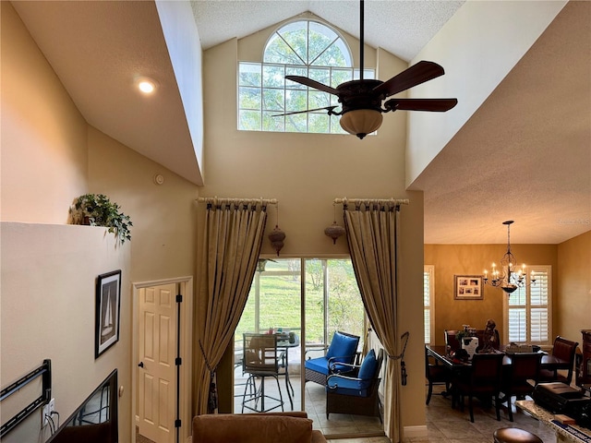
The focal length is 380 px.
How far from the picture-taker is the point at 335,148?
4.91m

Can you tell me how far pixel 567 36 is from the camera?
2584mm

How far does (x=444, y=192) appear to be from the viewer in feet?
16.6

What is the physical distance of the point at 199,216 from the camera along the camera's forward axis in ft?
15.2

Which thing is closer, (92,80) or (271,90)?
(92,80)

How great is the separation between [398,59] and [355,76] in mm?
568

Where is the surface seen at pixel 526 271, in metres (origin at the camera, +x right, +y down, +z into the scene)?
(4.65, 1.01, 7.64)

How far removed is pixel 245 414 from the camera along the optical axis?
133 inches

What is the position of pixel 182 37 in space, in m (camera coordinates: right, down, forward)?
(-0.90, -1.46, 3.01)

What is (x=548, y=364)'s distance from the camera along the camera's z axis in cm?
577

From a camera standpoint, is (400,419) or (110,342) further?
(400,419)

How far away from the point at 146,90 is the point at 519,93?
2963mm

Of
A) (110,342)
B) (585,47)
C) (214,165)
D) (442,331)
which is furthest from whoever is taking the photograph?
(442,331)

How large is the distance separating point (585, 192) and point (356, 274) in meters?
3.33

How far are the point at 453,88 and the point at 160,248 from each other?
352 cm

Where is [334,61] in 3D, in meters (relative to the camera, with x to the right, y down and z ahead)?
(0.52, -2.10, 4.99)

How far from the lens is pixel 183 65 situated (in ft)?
10.1

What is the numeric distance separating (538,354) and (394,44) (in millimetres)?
4677

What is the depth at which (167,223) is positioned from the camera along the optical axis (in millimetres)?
4379

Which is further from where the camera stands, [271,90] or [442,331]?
[442,331]

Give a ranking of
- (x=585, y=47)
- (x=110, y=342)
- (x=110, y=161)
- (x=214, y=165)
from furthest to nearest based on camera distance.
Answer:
1. (x=214, y=165)
2. (x=110, y=161)
3. (x=110, y=342)
4. (x=585, y=47)

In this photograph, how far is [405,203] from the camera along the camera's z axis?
4891 mm

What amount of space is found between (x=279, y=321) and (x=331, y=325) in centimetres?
69
